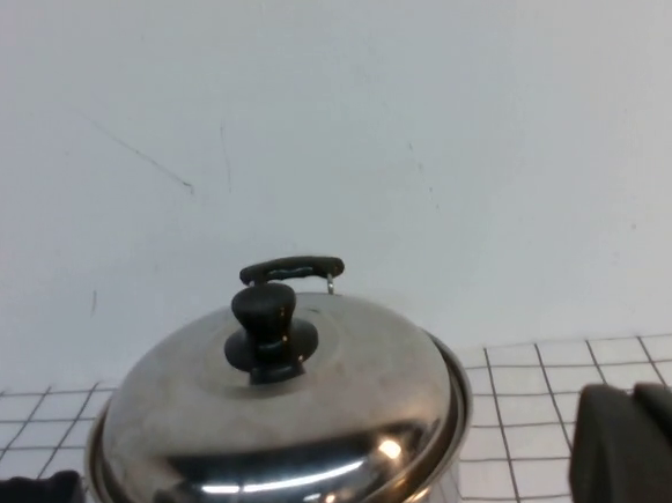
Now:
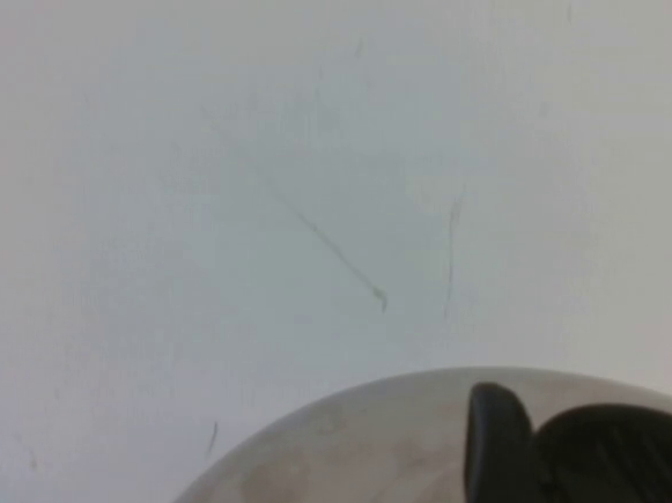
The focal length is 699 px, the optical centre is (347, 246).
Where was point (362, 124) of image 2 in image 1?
[150, 69]
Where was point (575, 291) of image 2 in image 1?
[300, 153]
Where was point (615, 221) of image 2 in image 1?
[311, 107]
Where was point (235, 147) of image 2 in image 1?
[68, 95]
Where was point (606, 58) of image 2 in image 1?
[283, 13]
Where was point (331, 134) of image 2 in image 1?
[131, 78]
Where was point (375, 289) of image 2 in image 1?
[183, 174]
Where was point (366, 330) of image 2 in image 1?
[183, 201]
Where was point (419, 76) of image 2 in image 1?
[179, 35]
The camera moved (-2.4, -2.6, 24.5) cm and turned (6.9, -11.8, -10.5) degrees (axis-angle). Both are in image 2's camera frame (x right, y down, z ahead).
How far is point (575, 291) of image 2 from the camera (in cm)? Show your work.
Same point in image 1: (300, 153)
Lens distortion: small
With the camera's turn undone = (300, 153) rotated by (-6.9, 11.8, 10.5) degrees = (454, 243)
Shift in x = 454 - 575 = -121 px
Pixels from centre = 454 - 347 = 107 px
Depth = (focal length * move right - pixels from centre * move ahead) / shift = (699 * (-2.4) - 107 * 24.5) / (-121) = (-1677.6 - 2621.5) / (-121) = -4299.1 / (-121) = 35.5 cm
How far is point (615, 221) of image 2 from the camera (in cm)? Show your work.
Same point in image 1: (311, 107)
Lens distortion: small
With the camera's turn undone = (311, 107) rotated by (-6.9, 11.8, 10.5) degrees = (473, 200)
Shift in x = 473 - 615 = -142 px
Pixels from centre = 473 - 347 = 126 px
Depth = (focal length * move right - pixels from centre * move ahead) / shift = (699 * (-2.4) - 126 * 24.5) / (-142) = (-1677.6 - 3087) / (-142) = -4764.6 / (-142) = 33.6 cm
